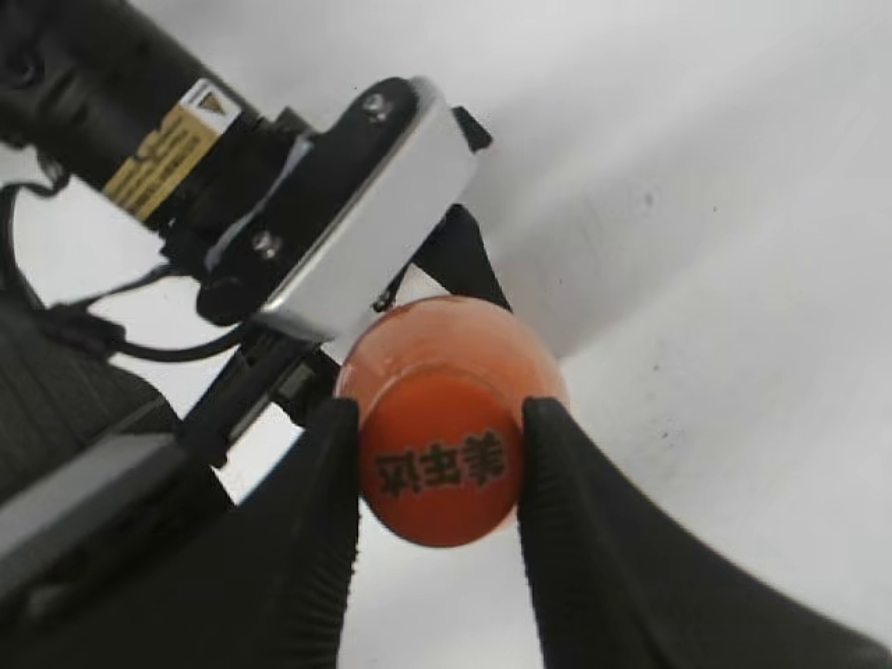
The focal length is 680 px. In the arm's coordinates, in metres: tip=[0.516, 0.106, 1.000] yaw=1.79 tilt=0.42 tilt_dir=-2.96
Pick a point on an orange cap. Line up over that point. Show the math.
Orange cap: at (439, 475)
Where the gripper would land: (442, 452)
Offset right in the image ≈ 0.000 m
Offset up in the image ≈ -0.002 m
Image right, in the arm's axes = (cos(yaw), sin(yaw)) = (cos(1.79), sin(1.79)) = (-0.217, 0.976)
Image up, in the arm's axes = (-sin(yaw), cos(yaw)) = (-0.976, -0.217)
Move = offset right × image right + offset up × image up = 0.000 × (-0.217, 0.976) + (-0.002) × (-0.976, -0.217) = (0.002, 0.000) m
Goal = tip + move = (0.516, 0.106) + (0.002, 0.000) = (0.518, 0.106) m
Length of the move = √(0.002² + 0.000²) = 0.002 m
Lined up before the move (within 0.02 m)? 0.002 < 0.02, so yes
